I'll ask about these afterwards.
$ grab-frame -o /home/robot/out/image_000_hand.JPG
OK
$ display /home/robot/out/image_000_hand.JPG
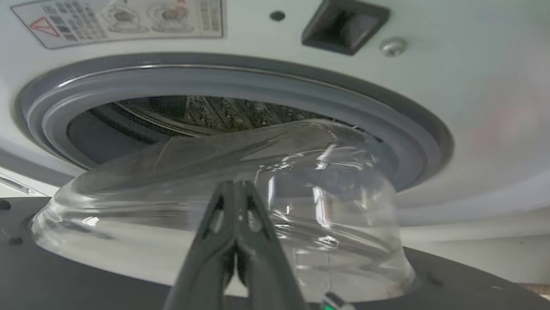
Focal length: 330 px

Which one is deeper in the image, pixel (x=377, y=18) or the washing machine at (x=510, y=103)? The washing machine at (x=510, y=103).
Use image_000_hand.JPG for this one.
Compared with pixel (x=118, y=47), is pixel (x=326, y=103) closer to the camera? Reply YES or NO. NO.
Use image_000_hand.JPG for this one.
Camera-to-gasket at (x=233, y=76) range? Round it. 15cm.
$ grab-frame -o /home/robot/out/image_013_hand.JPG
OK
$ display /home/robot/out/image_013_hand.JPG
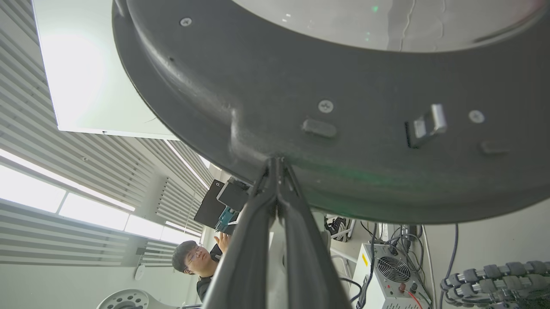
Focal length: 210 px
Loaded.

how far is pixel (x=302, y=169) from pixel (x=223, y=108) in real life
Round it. 6cm.
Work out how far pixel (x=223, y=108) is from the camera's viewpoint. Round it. 13cm.
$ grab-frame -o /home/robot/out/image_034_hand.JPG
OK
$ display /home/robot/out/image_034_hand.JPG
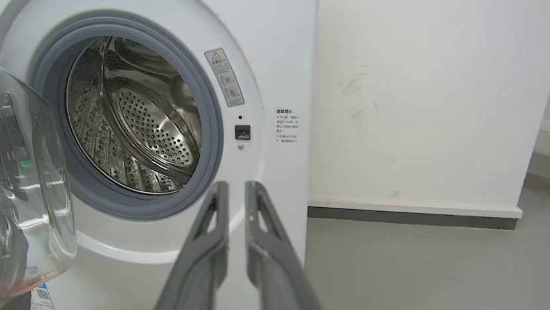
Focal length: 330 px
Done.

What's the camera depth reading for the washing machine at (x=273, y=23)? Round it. 40cm.
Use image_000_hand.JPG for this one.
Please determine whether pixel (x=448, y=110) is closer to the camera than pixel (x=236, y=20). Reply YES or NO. NO.
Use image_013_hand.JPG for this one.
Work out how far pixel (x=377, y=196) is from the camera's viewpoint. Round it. 11cm.
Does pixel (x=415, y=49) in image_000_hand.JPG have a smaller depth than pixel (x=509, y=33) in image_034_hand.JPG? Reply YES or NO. YES.
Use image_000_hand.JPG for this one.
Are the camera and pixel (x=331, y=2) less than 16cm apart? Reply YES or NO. YES.
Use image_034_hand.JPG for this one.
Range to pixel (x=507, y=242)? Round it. 104cm.
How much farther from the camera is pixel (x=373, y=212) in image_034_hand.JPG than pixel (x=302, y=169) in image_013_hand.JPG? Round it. 103cm.
